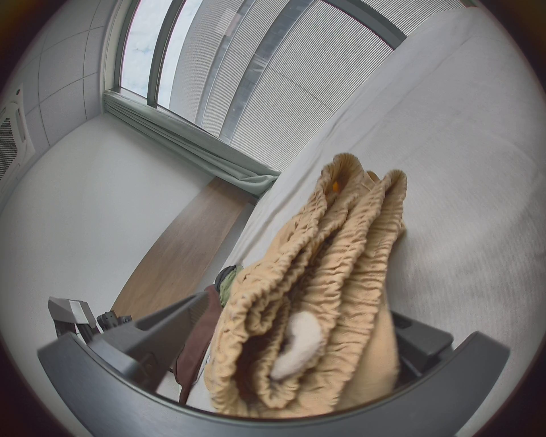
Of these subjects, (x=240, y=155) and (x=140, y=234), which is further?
(x=240, y=155)

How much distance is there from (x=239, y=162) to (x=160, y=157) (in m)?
0.812

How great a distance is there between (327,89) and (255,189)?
2.973ft

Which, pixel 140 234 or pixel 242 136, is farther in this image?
pixel 242 136

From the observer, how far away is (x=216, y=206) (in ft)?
3.769

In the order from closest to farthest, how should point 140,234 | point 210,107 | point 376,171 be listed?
point 376,171, point 140,234, point 210,107

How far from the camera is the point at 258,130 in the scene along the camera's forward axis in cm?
100.1

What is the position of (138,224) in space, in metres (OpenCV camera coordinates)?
(-0.944, 0.036, 0.818)

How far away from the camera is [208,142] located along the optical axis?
1062 millimetres

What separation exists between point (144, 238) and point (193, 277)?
1.436 feet

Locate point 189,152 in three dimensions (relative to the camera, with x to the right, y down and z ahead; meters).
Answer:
(-0.739, -0.589, 1.142)

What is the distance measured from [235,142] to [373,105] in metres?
1.085

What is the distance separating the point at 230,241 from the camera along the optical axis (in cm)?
106.1

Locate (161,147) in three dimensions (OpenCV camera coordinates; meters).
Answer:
(-1.133, -0.732, 1.196)

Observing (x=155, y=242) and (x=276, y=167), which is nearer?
(x=155, y=242)

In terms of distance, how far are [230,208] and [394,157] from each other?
1.179 m

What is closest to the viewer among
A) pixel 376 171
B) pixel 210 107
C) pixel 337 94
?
pixel 376 171

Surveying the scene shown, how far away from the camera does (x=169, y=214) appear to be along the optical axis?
3.174 feet

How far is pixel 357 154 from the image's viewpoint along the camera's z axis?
0.223m

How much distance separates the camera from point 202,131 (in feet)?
3.359

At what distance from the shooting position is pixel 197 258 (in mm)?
889

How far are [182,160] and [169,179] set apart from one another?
273 millimetres

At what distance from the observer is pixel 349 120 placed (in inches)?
14.37
